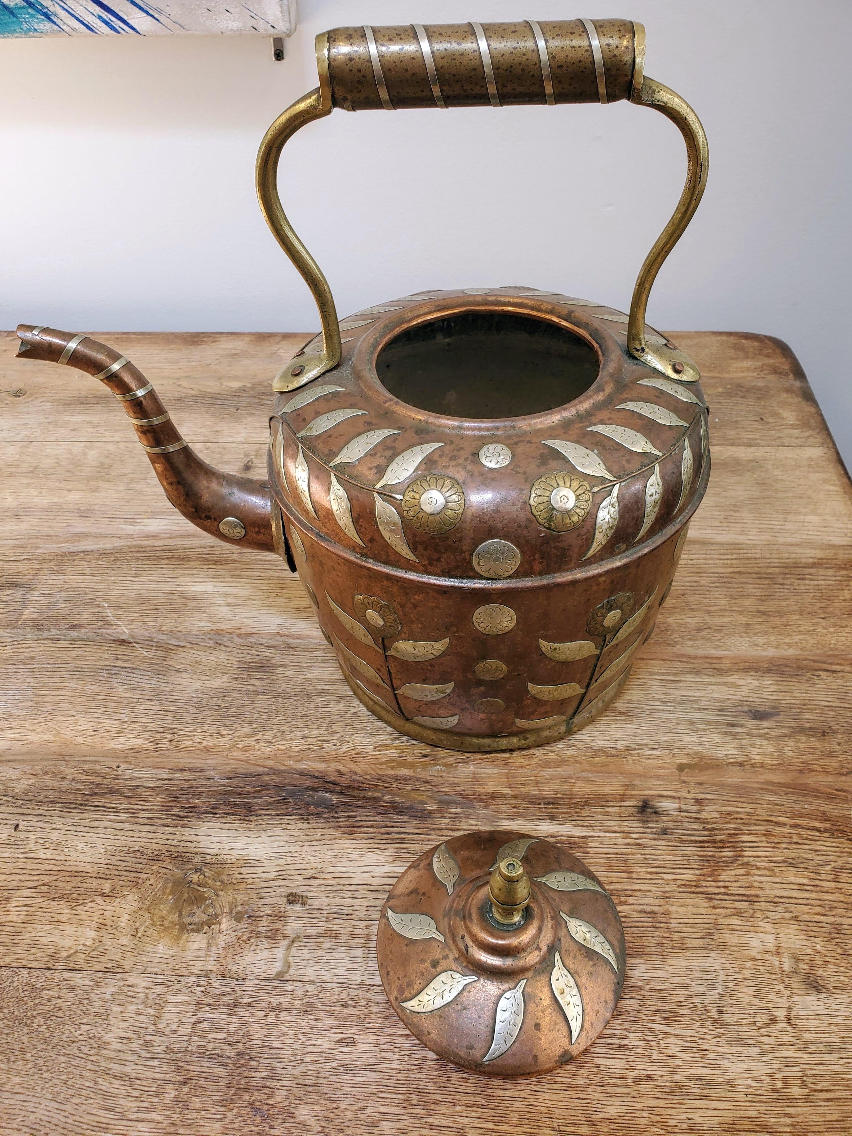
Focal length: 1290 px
### Which one is less deep in the scene, the copper kettle or the curved copper spout at <165, 442>?
The copper kettle

### Which is at less depth: the spot at <40, 78> or the brass handle bracket at <289, 233>?
The brass handle bracket at <289, 233>

### What's the depth to the spot at <424, 765>? A rough figure will do.
67 centimetres

### Nearer to camera: the spot at <595, 465>, or the kettle opening?
The spot at <595, 465>

### Guess how far the spot at <460, 707> is from the lens. A rough figure will do.
63 centimetres

### Measure the curved copper spout at <165, 442> to the copper kettle at <467, 428>, straight line. A rough figure will do.
18 centimetres

### The kettle opening at <487, 366> and the brass handle bracket at <289, 233>: distance? A rough figure will do.
14 centimetres

